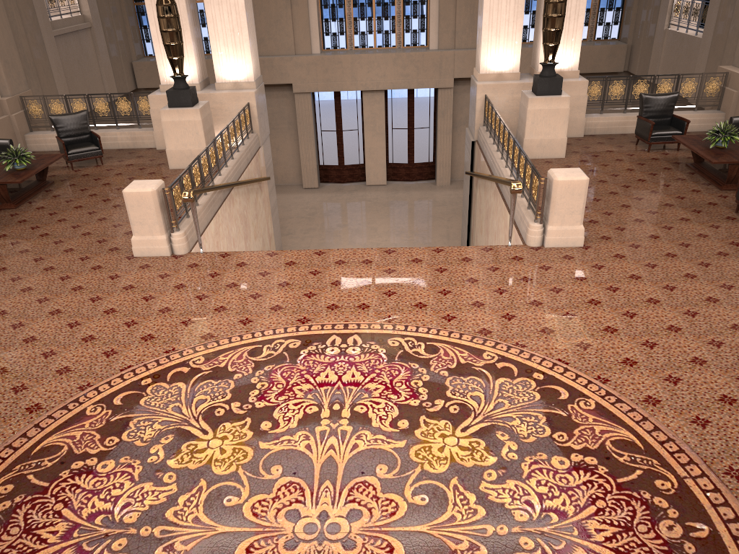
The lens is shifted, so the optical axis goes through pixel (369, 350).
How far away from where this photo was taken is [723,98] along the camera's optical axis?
11.5m

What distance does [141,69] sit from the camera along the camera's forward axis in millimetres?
17492

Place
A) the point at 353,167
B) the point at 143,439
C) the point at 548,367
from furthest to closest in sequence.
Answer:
the point at 353,167 > the point at 548,367 > the point at 143,439

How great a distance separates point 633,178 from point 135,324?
291 inches

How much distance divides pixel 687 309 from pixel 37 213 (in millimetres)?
8487

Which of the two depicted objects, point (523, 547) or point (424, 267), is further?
point (424, 267)

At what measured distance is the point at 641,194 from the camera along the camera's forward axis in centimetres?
886

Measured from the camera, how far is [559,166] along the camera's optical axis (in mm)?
10121

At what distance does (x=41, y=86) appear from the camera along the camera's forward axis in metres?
13.1

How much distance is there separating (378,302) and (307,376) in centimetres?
141

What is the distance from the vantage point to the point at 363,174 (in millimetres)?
19351

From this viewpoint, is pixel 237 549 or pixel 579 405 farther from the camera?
pixel 579 405

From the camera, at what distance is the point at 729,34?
12.1m

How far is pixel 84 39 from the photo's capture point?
15.2 m

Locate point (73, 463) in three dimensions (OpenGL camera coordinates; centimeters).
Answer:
(-210, -81, -451)

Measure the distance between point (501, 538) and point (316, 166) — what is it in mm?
16499

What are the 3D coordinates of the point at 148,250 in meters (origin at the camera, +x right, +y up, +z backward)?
(-2.64, 1.18, -7.58)

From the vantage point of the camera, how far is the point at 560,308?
6.16 meters

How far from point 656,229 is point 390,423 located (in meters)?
4.92

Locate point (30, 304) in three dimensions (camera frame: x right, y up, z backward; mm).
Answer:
(-3548, 481, -6657)

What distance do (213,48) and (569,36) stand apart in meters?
6.22

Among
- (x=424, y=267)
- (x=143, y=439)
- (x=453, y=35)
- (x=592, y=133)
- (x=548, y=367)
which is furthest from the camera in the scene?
(x=453, y=35)

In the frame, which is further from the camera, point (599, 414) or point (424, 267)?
point (424, 267)
